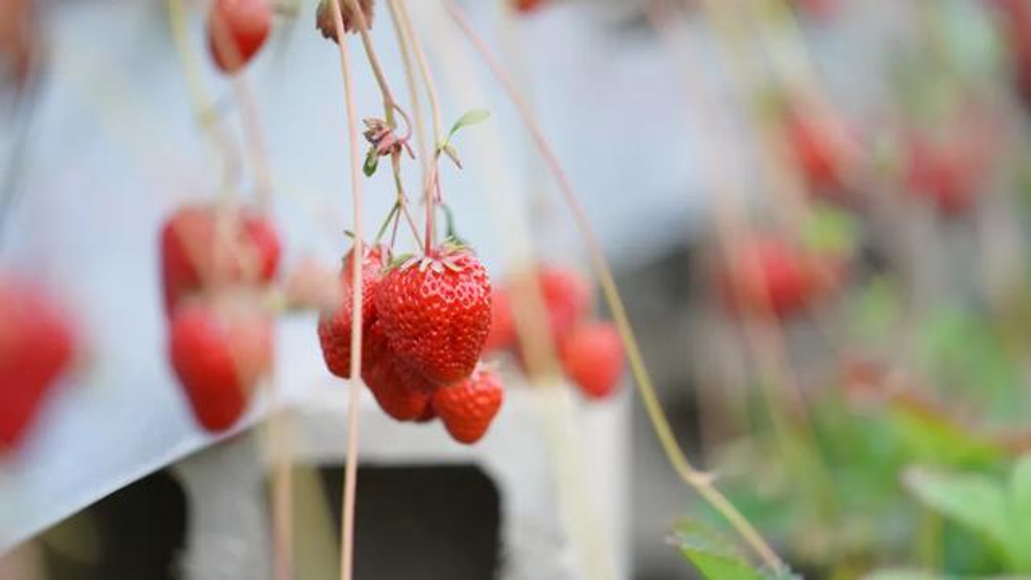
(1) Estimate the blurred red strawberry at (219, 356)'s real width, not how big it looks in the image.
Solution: Approximately 1.2 inches.
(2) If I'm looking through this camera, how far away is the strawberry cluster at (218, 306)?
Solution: It's 30.6 inches away.
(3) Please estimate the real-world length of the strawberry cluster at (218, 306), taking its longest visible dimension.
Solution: 2.6 inches.
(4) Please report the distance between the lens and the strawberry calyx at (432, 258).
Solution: Somewhere near 26.5 inches.
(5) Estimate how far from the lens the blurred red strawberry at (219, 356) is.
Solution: Maybe 30.0 inches.
